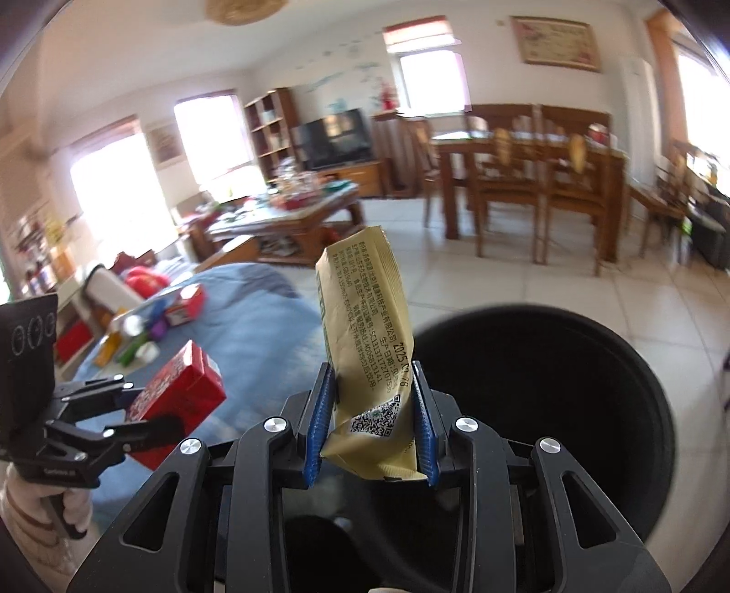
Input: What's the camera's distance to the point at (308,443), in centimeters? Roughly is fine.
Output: The camera is 7 centimeters from the point at (308,443).
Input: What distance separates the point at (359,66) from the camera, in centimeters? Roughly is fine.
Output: That's 280 centimeters.
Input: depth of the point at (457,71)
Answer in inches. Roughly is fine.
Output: It's 94 inches away.
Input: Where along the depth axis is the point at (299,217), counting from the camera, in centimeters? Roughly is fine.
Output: 191 centimeters from the camera.
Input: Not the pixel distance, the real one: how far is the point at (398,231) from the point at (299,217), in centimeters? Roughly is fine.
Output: Just about 90 centimeters.
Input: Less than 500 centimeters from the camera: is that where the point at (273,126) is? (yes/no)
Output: Yes.
